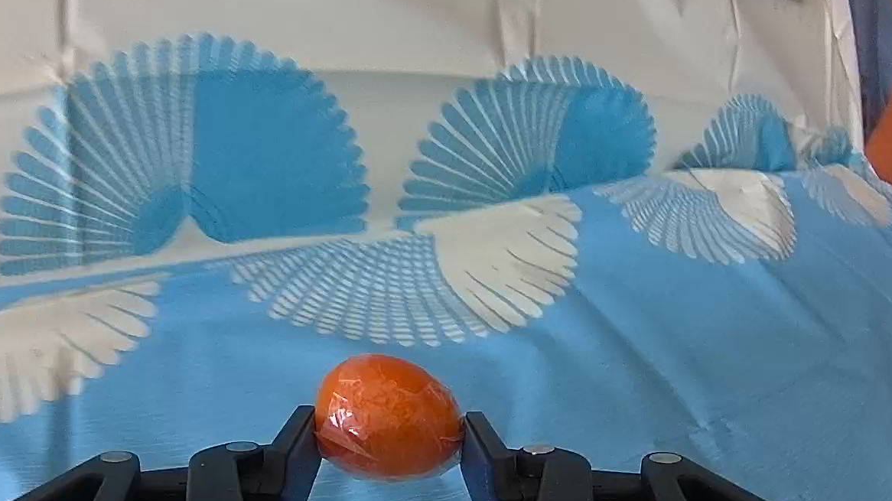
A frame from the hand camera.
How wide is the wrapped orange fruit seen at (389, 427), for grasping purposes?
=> 3.6 centimetres
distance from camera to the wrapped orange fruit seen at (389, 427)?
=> 12.7 centimetres
